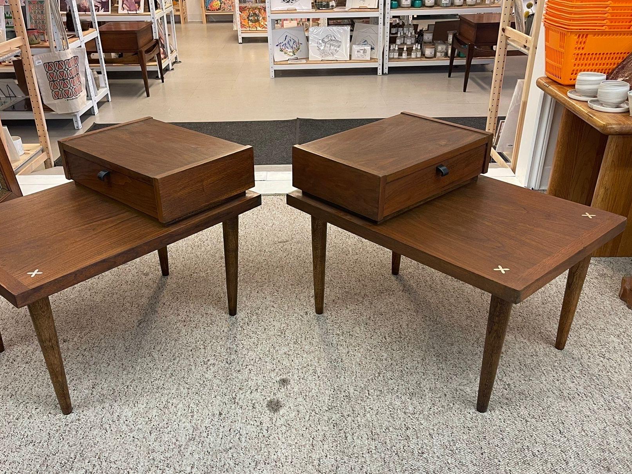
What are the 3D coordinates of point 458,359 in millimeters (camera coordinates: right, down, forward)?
(477, 413, 1940)

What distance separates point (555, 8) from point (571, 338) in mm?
1437

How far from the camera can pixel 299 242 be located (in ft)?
8.96

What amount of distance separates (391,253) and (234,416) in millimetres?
1150

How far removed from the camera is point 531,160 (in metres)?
3.07

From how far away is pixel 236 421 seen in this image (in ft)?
5.53

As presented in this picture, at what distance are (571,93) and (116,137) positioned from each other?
1.85m

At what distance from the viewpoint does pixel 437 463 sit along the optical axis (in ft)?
5.10

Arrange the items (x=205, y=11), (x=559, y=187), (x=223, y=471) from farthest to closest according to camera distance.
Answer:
(x=205, y=11) > (x=559, y=187) > (x=223, y=471)

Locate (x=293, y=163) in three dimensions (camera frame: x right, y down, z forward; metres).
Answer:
(-0.08, -0.24, 1.91)

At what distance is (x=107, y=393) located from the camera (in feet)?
5.88

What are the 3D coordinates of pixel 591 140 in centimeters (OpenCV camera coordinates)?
(121, -43, 261)

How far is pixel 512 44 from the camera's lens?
337 cm

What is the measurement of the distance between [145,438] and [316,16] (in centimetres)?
517

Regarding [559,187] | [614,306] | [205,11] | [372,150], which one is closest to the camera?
[372,150]

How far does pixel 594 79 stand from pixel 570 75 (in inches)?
8.3

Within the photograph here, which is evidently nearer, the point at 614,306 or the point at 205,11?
the point at 614,306

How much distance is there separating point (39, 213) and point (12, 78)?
340 centimetres

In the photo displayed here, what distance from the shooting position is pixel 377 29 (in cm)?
625

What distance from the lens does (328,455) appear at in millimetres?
1577

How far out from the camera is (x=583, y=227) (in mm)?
1692

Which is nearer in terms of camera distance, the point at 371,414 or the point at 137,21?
the point at 371,414
